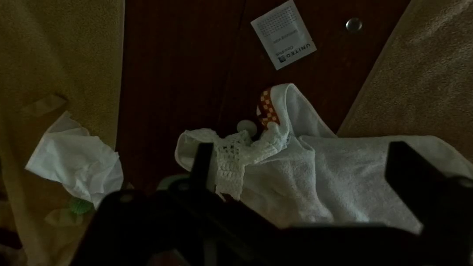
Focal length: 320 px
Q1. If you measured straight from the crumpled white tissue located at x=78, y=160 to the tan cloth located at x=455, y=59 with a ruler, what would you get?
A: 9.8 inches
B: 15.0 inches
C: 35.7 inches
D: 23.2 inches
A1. D

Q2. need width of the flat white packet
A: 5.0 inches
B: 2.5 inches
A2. B

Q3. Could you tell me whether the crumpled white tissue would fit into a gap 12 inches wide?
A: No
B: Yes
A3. B

